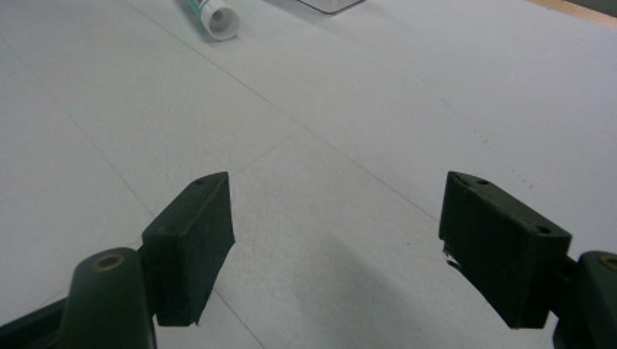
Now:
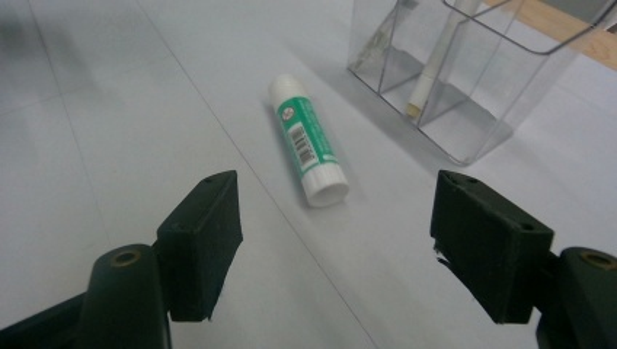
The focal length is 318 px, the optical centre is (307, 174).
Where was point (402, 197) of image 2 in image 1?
[285, 33]
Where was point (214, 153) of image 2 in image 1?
[127, 21]
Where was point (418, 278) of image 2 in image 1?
[298, 69]
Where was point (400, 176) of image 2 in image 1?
[284, 24]
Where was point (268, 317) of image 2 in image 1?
[181, 97]
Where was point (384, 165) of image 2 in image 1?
[271, 19]
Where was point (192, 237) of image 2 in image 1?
on the gripper
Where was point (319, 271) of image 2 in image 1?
[221, 72]
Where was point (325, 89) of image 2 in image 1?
out of view
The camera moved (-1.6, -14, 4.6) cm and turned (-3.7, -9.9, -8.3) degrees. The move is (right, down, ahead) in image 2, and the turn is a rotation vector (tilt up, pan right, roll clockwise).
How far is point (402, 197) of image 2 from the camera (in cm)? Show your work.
Same point in image 1: (285, 33)
Lens distortion: small
With the camera's turn undone = (285, 33) rotated by (3.7, 9.9, 8.3) degrees = (363, 9)
Shift in y = 9 − 197 = -188 px
Pixels from centre = 9 − 174 = -165 px
Depth = (focal length × move down − pixels from centre × move ahead) ÷ shift = (318 × (-14) − (-165) × 4.6) ÷ (-188) = (-4452 − (-759)) ÷ (-188) = -3693 ÷ (-188) = 19.6 cm
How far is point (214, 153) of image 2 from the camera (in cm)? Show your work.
Same point in image 1: (127, 21)
Lens distortion: small
With the camera's turn undone = (127, 21) rotated by (3.7, 9.9, 8.3) degrees = (212, -13)
Shift in y = -13 − 153 = -166 px
Pixels from centre = -13 − 174 = -187 px
Depth = (focal length × move down − pixels from centre × move ahead) ÷ shift = (318 × (-14) − (-187) × 4.6) ÷ (-166) = (-4452 − (-860.2)) ÷ (-166) = -3591.8 ÷ (-166) = 21.6 cm
